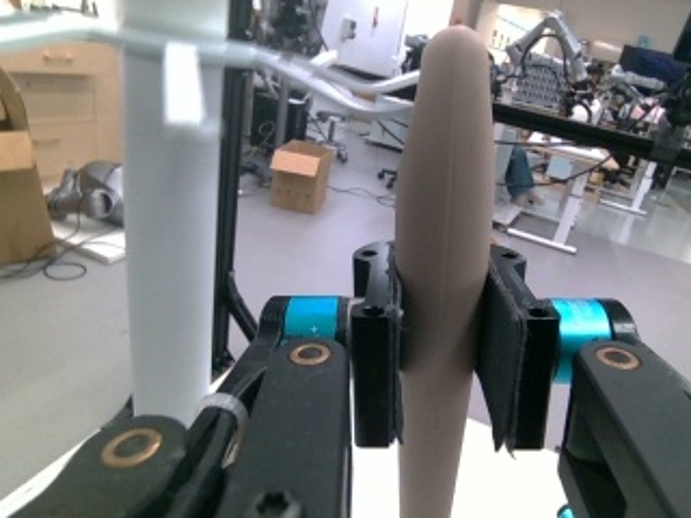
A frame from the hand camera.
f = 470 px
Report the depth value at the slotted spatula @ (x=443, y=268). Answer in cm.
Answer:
9 cm
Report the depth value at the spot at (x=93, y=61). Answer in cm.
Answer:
253 cm
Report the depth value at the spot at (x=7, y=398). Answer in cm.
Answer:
136 cm
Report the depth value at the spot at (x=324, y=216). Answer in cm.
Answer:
308 cm
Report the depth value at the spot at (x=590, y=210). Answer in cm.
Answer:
452 cm
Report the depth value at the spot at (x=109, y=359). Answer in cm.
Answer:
156 cm
